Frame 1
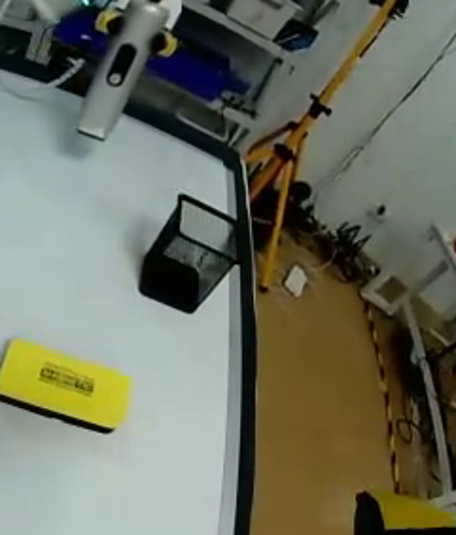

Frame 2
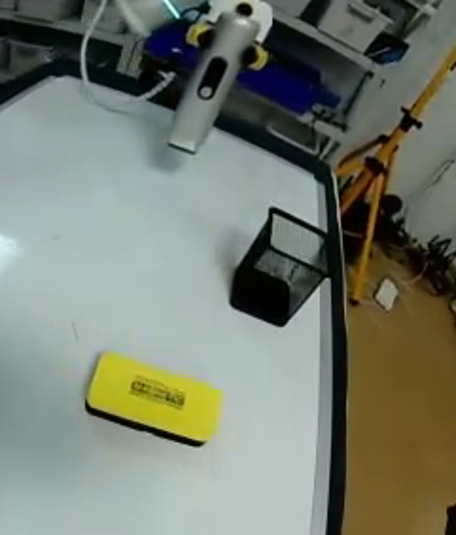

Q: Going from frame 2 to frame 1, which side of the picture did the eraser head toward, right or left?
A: Left
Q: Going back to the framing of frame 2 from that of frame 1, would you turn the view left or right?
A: Left
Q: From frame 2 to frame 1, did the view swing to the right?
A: Yes
